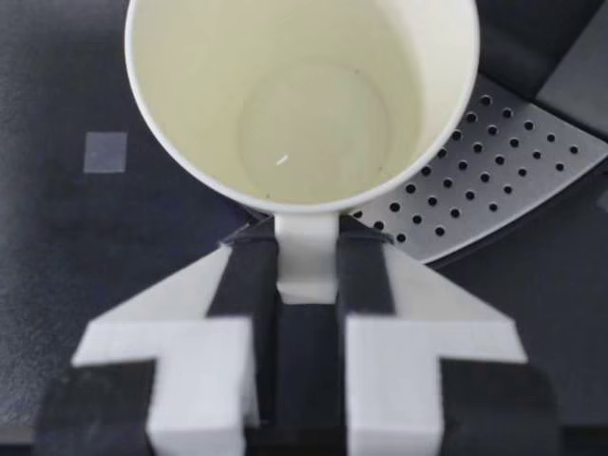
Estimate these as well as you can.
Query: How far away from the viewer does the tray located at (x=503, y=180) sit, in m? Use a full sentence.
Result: The camera is separated from the tray located at (x=503, y=180) by 0.223 m.
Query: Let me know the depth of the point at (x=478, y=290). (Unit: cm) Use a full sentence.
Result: From the viewpoint of this photo, the point at (x=478, y=290) is 25.2 cm away.
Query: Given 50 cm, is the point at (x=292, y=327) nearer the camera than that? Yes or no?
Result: Yes
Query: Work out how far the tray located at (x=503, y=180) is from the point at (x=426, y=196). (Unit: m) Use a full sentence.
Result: The distance from the tray located at (x=503, y=180) to the point at (x=426, y=196) is 0.029 m.
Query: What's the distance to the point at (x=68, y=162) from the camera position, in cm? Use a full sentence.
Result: The camera sees the point at (x=68, y=162) at a depth of 27.1 cm.
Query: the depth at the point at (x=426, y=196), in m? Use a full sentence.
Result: Looking through the camera, the point at (x=426, y=196) is about 0.223 m away.
